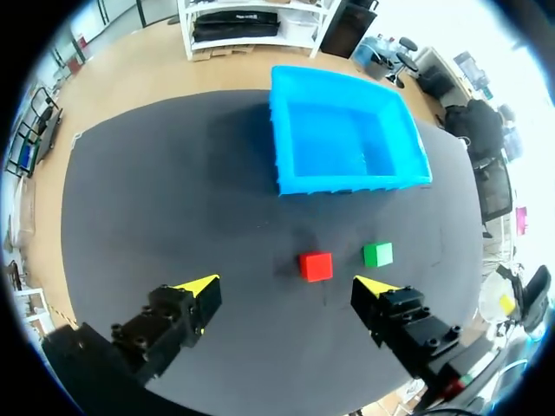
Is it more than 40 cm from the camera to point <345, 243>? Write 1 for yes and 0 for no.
0
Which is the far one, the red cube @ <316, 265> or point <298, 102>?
That would be point <298, 102>.
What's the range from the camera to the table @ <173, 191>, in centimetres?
It's 20.5 cm away.
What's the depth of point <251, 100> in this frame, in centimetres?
It's about 24.5 cm away.
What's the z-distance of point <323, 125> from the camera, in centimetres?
About 25.4 cm.
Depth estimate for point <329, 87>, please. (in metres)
Approximately 0.219 m.
